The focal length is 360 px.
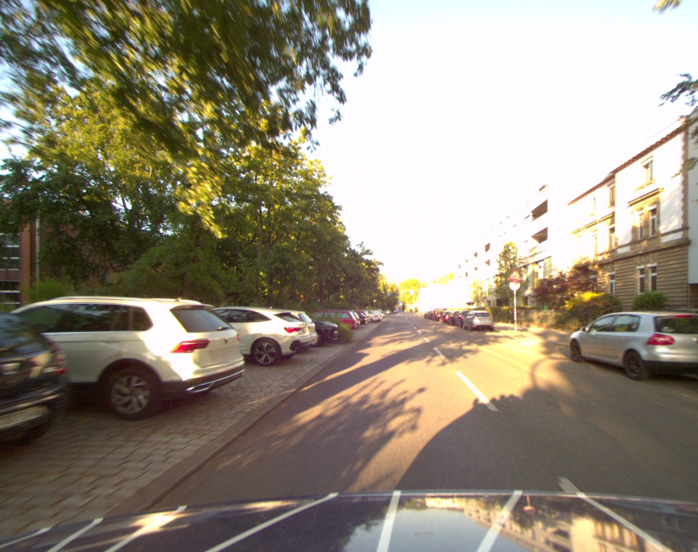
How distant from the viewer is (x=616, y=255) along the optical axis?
2481 cm

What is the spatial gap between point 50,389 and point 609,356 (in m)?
9.85

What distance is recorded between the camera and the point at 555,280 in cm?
2581

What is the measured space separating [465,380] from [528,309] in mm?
31493

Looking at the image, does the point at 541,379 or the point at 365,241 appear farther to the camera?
the point at 365,241

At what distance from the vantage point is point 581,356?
8803 mm

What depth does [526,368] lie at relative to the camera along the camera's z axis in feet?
29.3

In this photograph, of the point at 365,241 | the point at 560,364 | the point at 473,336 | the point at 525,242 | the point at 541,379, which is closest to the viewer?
the point at 541,379

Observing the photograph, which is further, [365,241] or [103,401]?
[365,241]

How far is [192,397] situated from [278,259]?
746 inches

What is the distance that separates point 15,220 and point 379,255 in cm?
3444

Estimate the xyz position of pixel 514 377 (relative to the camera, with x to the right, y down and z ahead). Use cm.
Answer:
(389, 235, 767)

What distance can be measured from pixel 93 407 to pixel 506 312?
117 feet

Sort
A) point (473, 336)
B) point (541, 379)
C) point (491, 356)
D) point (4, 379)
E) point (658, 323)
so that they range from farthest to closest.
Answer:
point (473, 336), point (491, 356), point (541, 379), point (658, 323), point (4, 379)

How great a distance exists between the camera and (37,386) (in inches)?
155

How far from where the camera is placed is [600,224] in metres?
28.1

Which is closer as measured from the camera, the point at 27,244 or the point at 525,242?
the point at 27,244

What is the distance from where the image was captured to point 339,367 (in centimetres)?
1053

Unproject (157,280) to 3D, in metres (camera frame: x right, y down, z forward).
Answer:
(-6.35, 0.25, 13.32)

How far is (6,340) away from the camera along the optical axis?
4020mm

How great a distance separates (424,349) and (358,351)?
2707 millimetres

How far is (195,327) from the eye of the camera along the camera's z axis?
555 centimetres

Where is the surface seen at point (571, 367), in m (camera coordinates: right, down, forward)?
(6.05, 2.47, 8.69)
